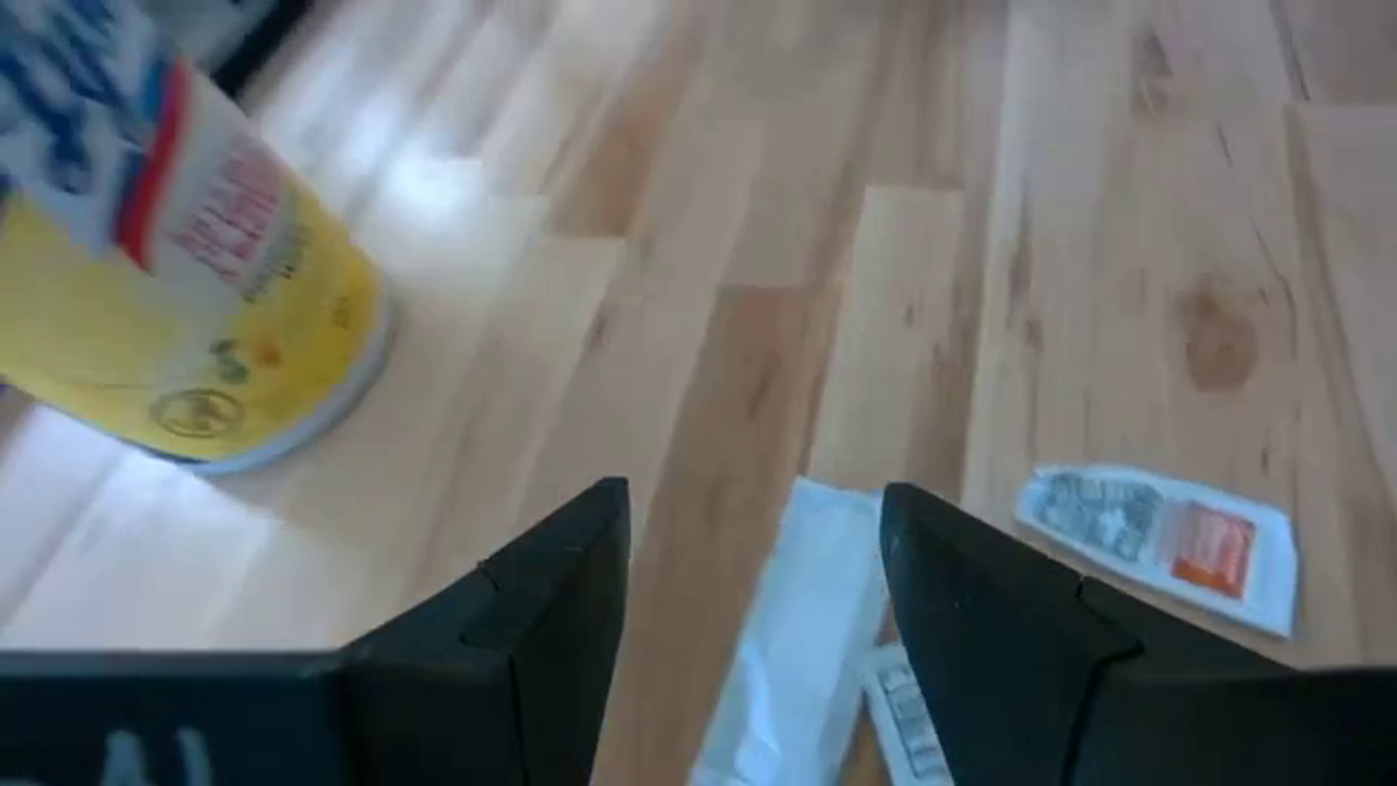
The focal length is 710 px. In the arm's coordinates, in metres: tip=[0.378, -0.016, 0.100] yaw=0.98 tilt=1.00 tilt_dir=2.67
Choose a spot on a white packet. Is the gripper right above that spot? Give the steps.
White packet: at (791, 634)
Where the gripper would land: (810, 680)
Error right in the picture: about -0.003 m
Error up in the picture: about 0.012 m
Picture right, in the arm's axes = (cos(yaw), sin(yaw)) = (cos(0.98), sin(0.98)) = (0.557, 0.830)
Picture up, in the arm's axes = (-sin(yaw), cos(yaw)) = (-0.830, 0.557)
Move = error right * picture right + error up * picture up = -0.003 * (0.557, 0.830) + 0.012 * (-0.830, 0.557) = (-0.012, 0.004) m
Goal = tip + move = (0.378, -0.016) + (-0.012, 0.004) = (0.366, -0.012) m
Length of the move = sqrt((-0.012)^2 + 0.004^2) = 0.013 m
Lined up (within 0.02 m)? 0.013 < 0.02, so yes
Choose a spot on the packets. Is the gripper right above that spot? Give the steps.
Packets: at (1155, 536)
Where the gripper would land: (810, 680)
Error right in the picture: about 0.091 m
Error up in the picture: about 0.029 m
Picture right, in the arm's axes = (cos(yaw), sin(yaw)) = (cos(0.98), sin(0.98)) = (0.557, 0.830)
Picture up, in the arm's axes = (-sin(yaw), cos(yaw)) = (-0.830, 0.557)
Move = error right * picture right + error up * picture up = 0.091 * (0.557, 0.830) + 0.029 * (-0.830, 0.557) = (0.027, 0.092) m
Goal = tip + move = (0.378, -0.016) + (0.027, 0.092) = (0.405, 0.076) m
Length of the move = sqrt(0.027^2 + 0.092^2) = 0.096 m
Lined up (within 0.02 m)? 0.096 >= 0.02, so no
